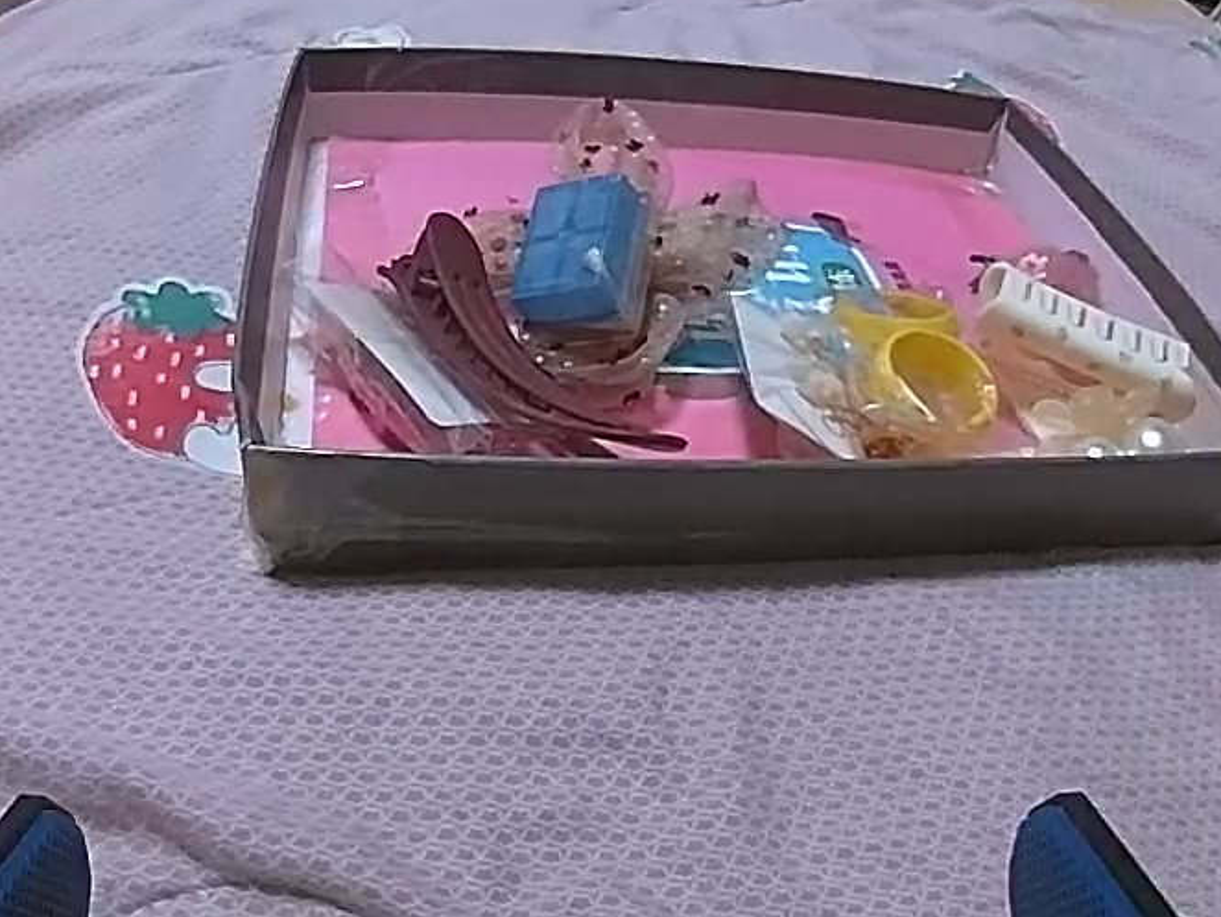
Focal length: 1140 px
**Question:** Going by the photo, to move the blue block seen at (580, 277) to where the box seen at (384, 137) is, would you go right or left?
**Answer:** Left

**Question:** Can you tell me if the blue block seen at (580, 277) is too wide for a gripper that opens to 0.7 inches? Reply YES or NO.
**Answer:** YES

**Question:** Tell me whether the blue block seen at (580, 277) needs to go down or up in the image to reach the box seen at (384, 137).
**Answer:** Up

